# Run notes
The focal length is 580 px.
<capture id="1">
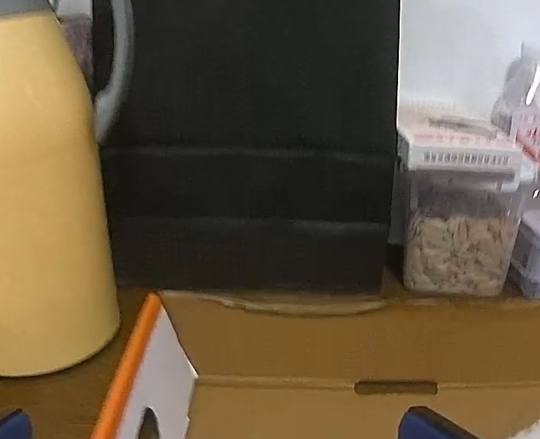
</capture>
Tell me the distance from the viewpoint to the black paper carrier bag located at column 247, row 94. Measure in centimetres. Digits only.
46.8
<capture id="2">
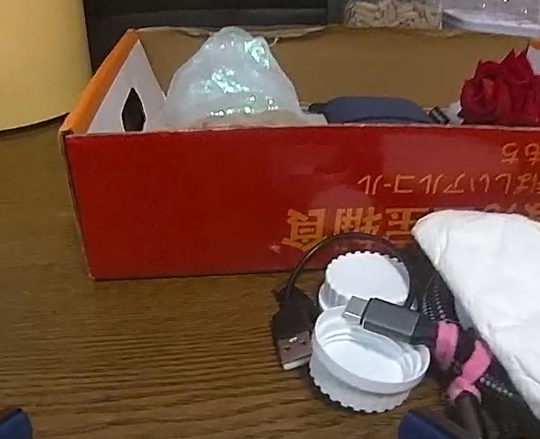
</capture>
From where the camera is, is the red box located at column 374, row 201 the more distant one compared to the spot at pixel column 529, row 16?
Nope
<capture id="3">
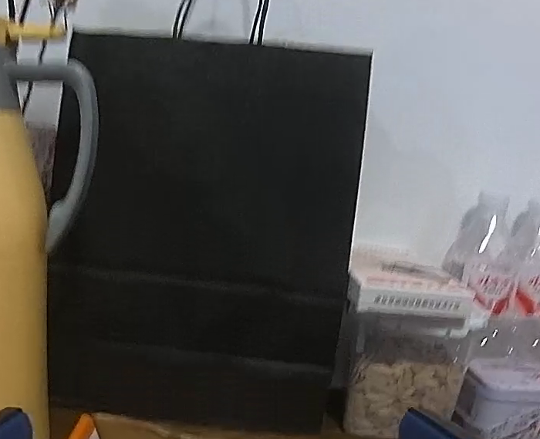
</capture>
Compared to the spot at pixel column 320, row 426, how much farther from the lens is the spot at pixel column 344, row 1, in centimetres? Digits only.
7.6
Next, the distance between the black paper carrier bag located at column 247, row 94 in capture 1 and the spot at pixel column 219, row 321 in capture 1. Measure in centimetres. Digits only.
19.8
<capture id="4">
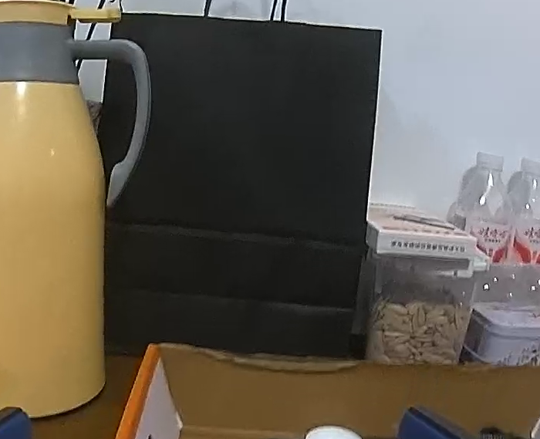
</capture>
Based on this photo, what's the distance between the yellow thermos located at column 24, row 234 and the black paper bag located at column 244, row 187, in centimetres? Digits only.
21.7
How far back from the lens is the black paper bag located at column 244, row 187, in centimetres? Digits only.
53.0
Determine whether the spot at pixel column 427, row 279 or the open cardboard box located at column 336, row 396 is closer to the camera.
open cardboard box located at column 336, row 396
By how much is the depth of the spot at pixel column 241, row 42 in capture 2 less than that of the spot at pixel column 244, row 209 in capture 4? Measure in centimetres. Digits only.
30.3
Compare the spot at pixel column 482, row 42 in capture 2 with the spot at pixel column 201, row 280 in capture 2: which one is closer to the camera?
spot at pixel column 201, row 280 in capture 2
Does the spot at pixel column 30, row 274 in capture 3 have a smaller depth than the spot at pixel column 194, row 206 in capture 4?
Yep
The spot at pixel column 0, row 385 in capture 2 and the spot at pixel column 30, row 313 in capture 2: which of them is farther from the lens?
spot at pixel column 30, row 313 in capture 2
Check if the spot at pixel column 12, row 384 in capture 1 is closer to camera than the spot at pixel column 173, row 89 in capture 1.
Yep
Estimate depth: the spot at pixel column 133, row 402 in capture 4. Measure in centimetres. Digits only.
30.2
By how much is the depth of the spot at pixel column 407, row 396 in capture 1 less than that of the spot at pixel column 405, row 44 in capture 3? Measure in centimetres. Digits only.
19.0
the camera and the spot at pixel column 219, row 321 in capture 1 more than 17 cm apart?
Yep
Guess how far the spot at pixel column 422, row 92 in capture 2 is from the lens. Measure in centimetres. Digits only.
45.3
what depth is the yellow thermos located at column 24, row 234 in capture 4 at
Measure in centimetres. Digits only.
37.4
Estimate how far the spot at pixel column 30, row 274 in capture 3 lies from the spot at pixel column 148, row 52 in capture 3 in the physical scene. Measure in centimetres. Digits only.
20.9
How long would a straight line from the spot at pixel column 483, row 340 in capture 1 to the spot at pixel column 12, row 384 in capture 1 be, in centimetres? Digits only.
33.4
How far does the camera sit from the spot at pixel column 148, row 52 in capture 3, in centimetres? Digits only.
45.6
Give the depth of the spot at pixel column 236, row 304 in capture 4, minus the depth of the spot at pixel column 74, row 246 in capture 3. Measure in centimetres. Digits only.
7.3
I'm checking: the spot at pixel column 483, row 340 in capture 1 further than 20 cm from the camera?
Yep
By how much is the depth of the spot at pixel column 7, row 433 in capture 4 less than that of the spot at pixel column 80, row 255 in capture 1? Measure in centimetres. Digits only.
27.4
